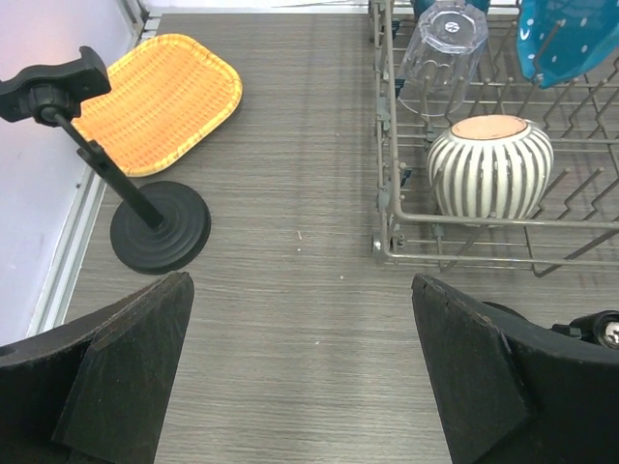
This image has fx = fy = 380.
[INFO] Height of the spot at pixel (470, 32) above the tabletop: 13 cm
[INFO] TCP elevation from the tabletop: 25 cm
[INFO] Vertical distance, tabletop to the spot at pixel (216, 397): 0 cm
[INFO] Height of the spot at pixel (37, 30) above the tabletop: 10 cm
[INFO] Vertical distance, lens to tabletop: 39 cm
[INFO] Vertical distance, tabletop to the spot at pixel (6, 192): 5 cm
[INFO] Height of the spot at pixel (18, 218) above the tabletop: 3 cm
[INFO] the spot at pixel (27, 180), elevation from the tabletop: 4 cm
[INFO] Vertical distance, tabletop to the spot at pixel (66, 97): 20 cm
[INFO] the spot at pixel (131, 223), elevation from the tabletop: 2 cm
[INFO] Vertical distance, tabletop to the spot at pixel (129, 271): 0 cm
